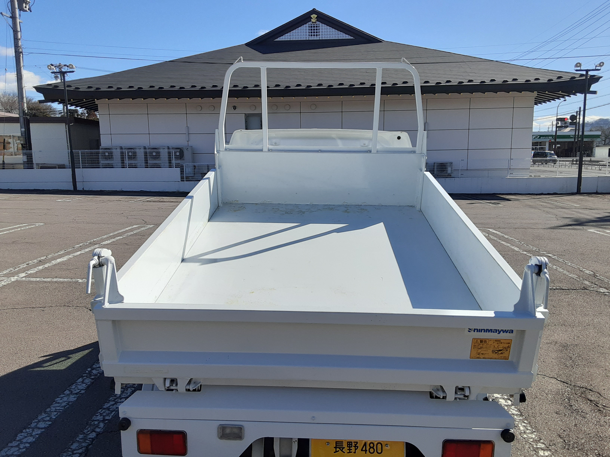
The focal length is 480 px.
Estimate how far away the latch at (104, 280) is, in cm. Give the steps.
Opposite edges: (94, 249), (107, 304)
Physical size ≈ 17.4 cm
Size in pixels = sqrt((107 - 94)^2 + (304 - 249)^2) = 57 px
Depth = focal length * physical size / size in pixels = 480 * 17.4 / 57 = 146.5 cm
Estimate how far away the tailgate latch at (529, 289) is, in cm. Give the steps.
Opposite edges: (543, 256), (531, 314)
Physical size ≈ 17.8 cm
Size in pixels = sqrt((543 - 531)^2 + (314 - 256)^2) = 59 px
Depth = focal length * physical size / size in pixels = 480 * 17.8 / 59 = 144.8 cm
